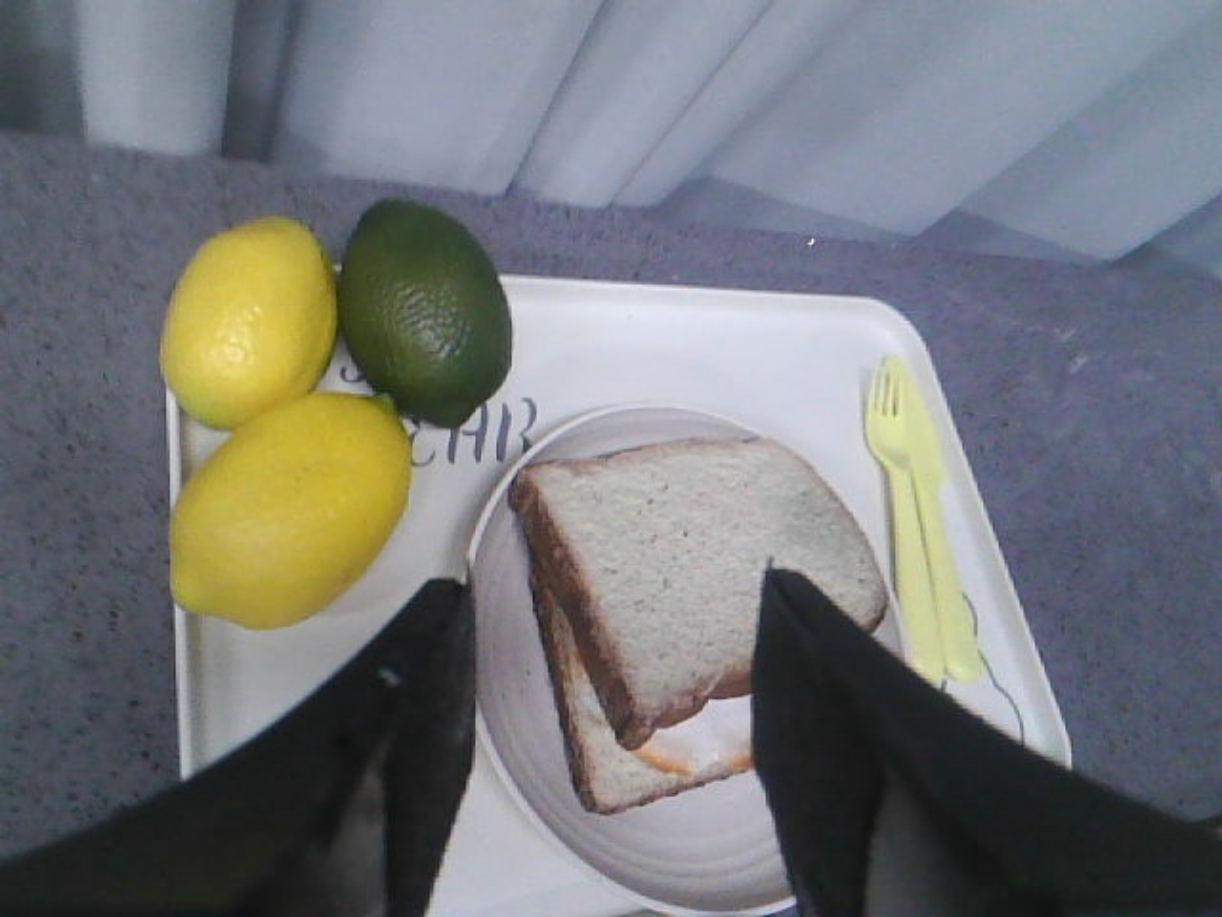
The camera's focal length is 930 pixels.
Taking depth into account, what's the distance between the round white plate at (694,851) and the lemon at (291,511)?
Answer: 19.7 cm.
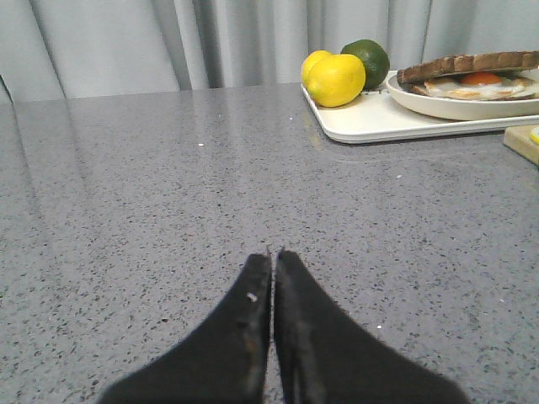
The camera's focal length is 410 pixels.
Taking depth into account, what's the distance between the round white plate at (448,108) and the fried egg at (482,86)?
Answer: 7.1 cm.
